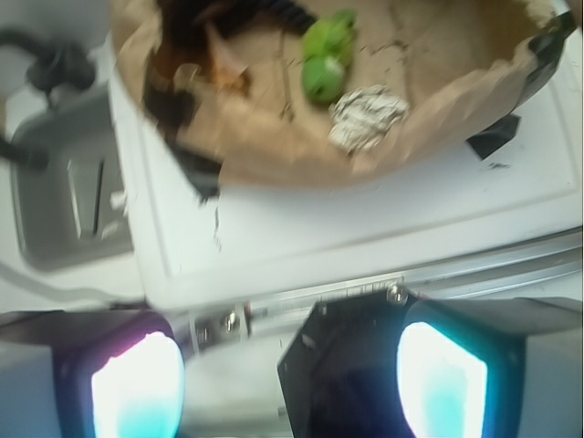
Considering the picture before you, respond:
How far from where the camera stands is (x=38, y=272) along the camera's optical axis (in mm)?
335

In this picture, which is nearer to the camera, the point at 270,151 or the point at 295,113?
the point at 270,151

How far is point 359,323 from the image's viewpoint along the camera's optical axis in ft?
0.769

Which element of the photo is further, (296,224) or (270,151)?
(296,224)

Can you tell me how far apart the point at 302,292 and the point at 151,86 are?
186 mm

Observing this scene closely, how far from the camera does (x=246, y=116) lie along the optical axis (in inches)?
5.51

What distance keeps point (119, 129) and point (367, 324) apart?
11.64 inches

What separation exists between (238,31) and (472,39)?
206 millimetres

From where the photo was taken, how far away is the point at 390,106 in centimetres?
21.3

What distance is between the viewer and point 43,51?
10.66 inches

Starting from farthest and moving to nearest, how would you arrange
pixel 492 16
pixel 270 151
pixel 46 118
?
pixel 46 118 > pixel 492 16 > pixel 270 151

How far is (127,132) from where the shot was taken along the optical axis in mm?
296

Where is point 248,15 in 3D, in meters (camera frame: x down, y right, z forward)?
(-0.189, -0.026, 0.265)

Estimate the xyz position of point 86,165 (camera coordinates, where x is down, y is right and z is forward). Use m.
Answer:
(-0.070, -0.235, 0.359)

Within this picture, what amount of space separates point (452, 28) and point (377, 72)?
7.3 cm

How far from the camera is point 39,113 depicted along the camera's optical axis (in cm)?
33.9

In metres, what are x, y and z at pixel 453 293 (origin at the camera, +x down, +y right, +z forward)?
(0.055, 0.138, 0.230)

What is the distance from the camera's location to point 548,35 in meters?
0.114

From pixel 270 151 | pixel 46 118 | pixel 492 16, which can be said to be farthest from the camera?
pixel 46 118

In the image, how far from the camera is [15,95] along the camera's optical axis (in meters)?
0.354

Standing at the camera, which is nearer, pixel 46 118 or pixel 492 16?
pixel 492 16

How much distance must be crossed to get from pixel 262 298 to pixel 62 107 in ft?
1.036

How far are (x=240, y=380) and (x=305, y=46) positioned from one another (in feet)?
0.990
